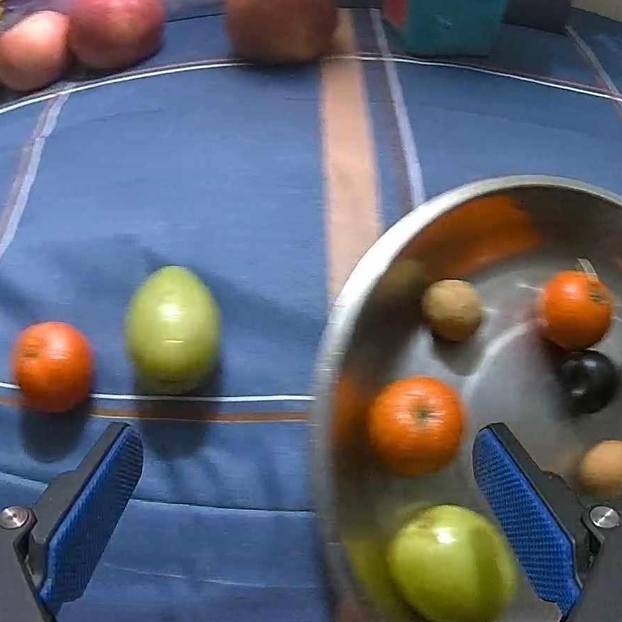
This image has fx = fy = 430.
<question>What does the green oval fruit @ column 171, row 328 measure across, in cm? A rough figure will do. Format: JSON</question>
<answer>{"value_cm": 4}</answer>
